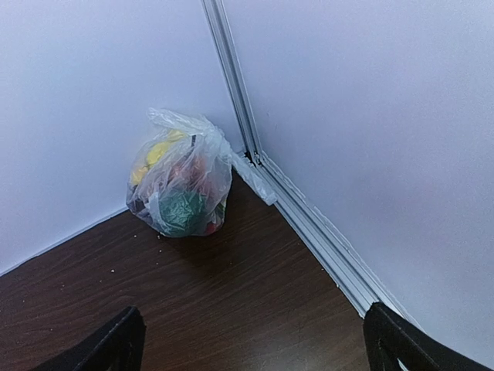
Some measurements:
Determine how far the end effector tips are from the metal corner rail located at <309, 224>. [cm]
Estimated at 33.5 cm.

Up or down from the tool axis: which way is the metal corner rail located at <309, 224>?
It's down in the gripper's frame.

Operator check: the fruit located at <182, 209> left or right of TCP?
From what I can see, left.

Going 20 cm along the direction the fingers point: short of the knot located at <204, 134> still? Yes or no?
Yes

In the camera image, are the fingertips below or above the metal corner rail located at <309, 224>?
In the camera image, the fingertips are below the metal corner rail located at <309, 224>.

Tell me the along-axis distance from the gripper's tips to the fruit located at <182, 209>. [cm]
Roughly 24.0 cm.

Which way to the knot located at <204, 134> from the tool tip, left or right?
Left, that's it.

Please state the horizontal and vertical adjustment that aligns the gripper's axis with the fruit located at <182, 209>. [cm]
It's 9.5 cm left and 8.2 cm down.

